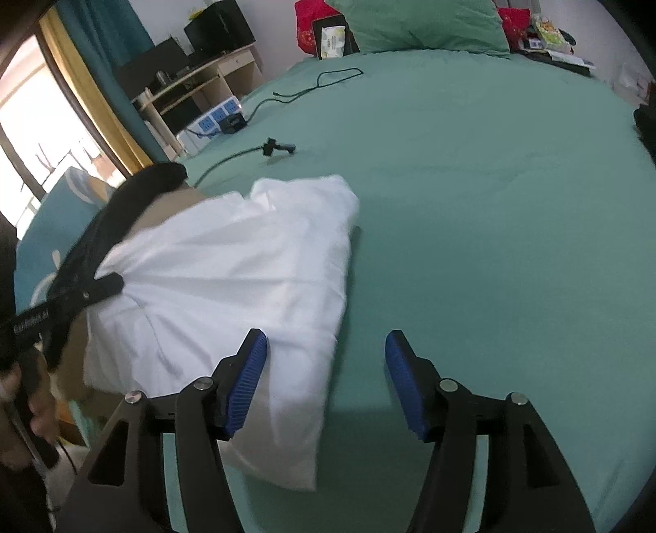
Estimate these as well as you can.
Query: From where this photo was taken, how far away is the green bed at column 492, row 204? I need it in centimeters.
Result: Roughly 17.2 centimetres.
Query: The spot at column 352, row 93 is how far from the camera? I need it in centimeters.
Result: Roughly 41.6 centimetres.
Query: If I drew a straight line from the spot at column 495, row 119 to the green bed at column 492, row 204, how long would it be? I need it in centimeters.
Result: Roughly 19.2 centimetres.
